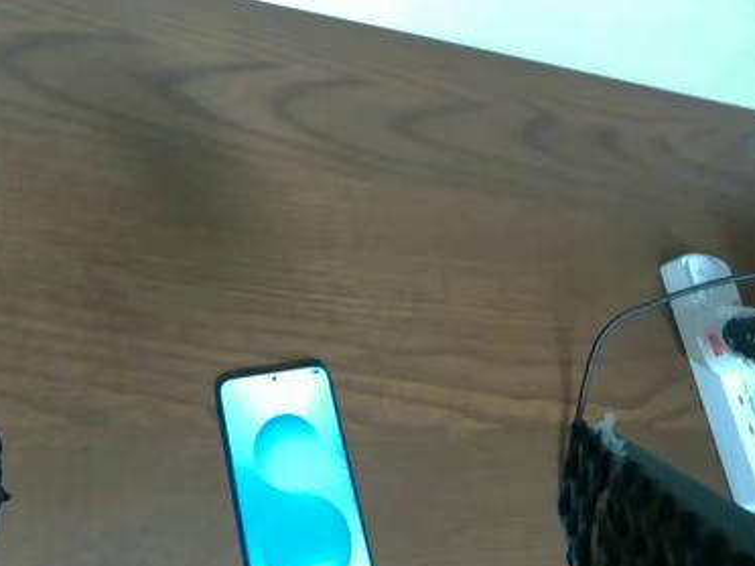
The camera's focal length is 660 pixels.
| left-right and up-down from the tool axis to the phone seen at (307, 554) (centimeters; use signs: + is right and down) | 1.2, 26.2 |
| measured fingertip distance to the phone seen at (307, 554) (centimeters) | 32.3 |
